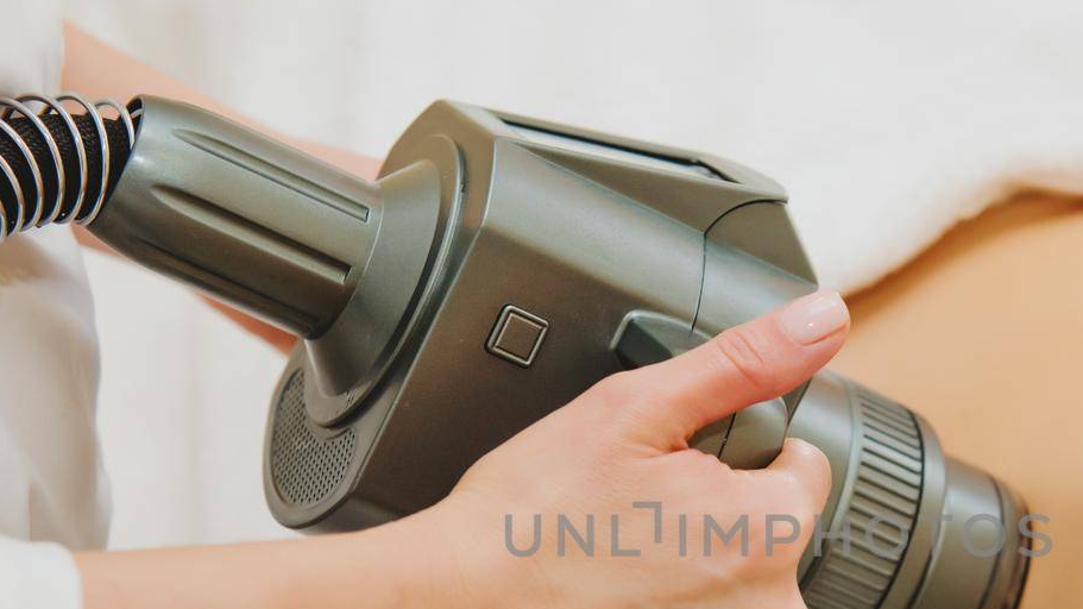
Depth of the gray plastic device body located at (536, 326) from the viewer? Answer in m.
The gray plastic device body located at (536, 326) sits about 0.469 metres away.
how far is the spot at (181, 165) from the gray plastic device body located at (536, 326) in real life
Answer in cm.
roughly 9.3 centimetres
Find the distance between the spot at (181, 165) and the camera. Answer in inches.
17.8 inches or so.
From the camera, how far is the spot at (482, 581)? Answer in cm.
It's about 44.3 centimetres away.
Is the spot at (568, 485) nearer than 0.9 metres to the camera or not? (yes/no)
yes
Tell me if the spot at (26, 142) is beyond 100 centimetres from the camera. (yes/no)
no
